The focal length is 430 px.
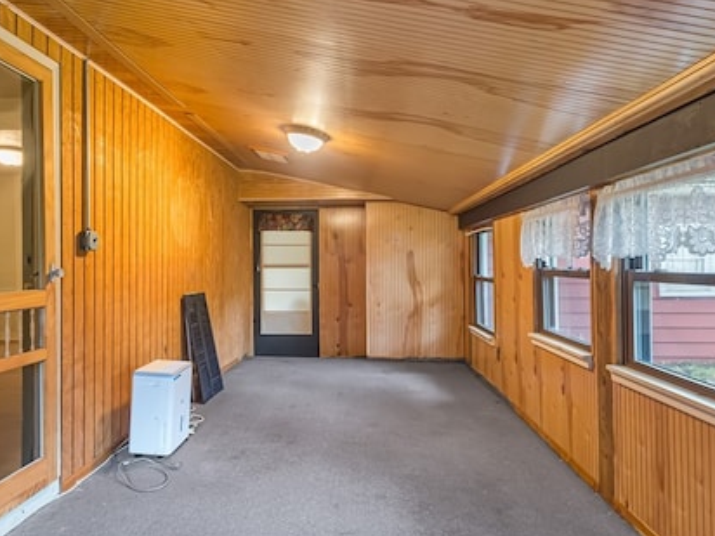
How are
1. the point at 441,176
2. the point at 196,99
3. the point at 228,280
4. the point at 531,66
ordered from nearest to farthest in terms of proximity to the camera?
the point at 531,66, the point at 196,99, the point at 441,176, the point at 228,280

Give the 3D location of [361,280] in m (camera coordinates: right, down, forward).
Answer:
(0.05, 0.17, 6.05)

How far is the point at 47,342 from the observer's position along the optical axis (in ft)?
7.25

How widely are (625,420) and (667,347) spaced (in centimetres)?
45

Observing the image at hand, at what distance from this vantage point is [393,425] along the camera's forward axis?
3.47 metres

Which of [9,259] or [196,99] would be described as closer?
[9,259]

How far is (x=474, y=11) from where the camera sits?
141 centimetres

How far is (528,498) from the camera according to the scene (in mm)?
2422

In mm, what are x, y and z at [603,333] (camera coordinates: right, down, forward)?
(1355, 364, 2433)

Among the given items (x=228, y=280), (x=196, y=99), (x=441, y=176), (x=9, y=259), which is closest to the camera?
(x=9, y=259)

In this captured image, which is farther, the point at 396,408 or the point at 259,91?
the point at 396,408

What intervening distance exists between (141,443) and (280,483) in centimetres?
99

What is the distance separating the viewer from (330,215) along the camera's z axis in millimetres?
6048

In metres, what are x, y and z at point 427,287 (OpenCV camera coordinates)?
(0.93, 0.25, 5.80)

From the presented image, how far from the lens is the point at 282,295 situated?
20.1 feet

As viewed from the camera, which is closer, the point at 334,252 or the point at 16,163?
the point at 16,163

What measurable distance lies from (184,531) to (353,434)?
1.47 m

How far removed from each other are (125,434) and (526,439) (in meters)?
2.90

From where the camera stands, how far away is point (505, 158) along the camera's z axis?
300cm

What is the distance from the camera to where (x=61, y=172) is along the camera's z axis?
2.30m

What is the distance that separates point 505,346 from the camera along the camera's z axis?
13.6ft

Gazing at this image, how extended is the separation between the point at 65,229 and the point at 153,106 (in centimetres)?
149

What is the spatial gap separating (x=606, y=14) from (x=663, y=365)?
5.29ft
